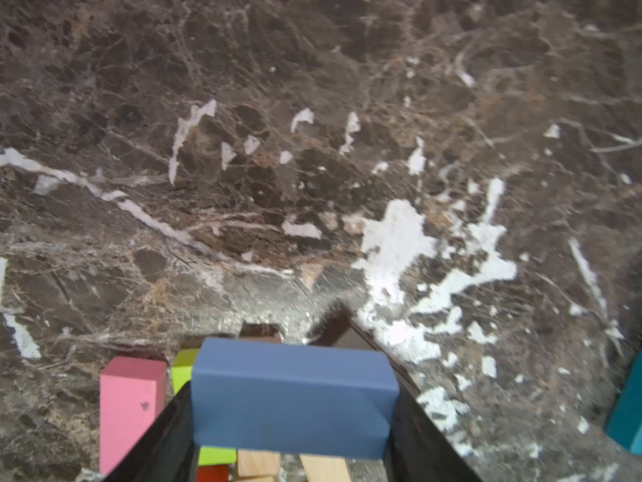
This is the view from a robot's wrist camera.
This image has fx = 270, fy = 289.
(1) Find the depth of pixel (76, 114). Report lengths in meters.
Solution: I'd estimate 0.113 meters.
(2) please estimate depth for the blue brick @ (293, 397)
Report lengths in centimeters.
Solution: 8.0 centimeters from the camera.
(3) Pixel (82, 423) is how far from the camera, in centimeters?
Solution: Somewhere near 14.4 centimeters.
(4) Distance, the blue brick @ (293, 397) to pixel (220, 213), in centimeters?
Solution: About 8.9 centimeters, straight-line.
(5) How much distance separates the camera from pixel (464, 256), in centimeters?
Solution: Looks like 16.0 centimeters.
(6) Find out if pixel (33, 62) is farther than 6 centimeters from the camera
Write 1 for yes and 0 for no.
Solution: 1
